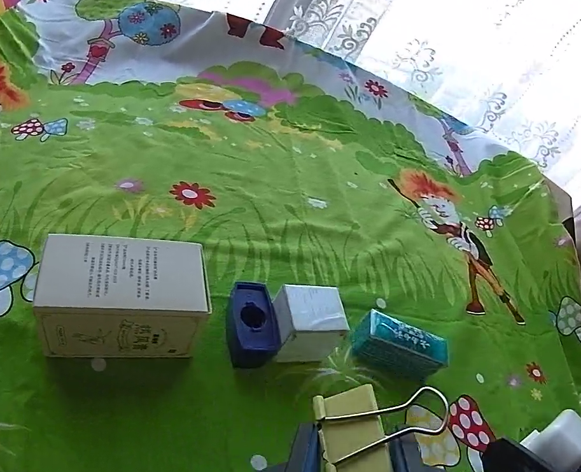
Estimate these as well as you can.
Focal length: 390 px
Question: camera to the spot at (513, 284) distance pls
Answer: 18.3 in

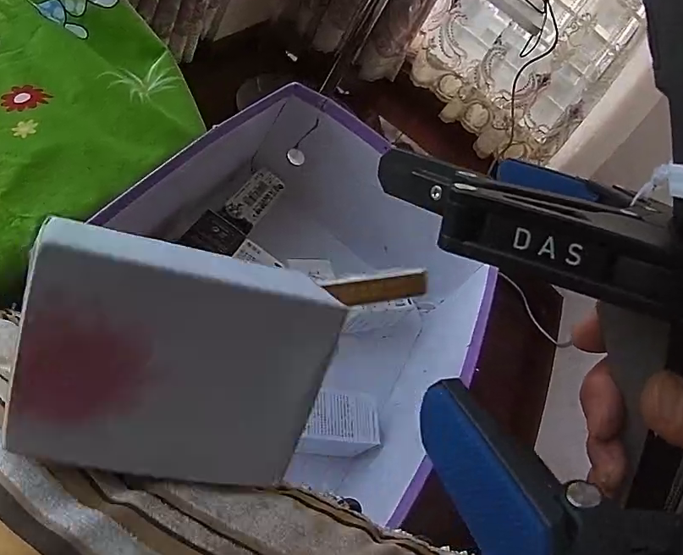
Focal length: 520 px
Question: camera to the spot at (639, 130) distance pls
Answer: 47.0 in

